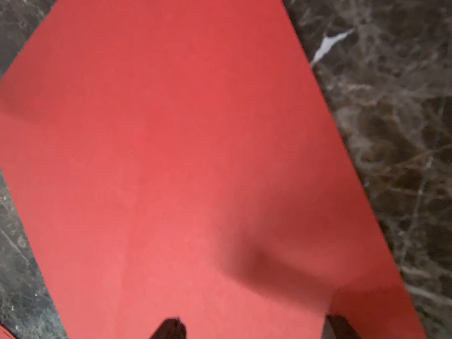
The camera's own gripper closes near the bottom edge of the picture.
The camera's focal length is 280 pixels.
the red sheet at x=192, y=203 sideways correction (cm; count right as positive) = -2.6
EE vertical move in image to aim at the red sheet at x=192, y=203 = up
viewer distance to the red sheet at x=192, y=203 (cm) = 11.6
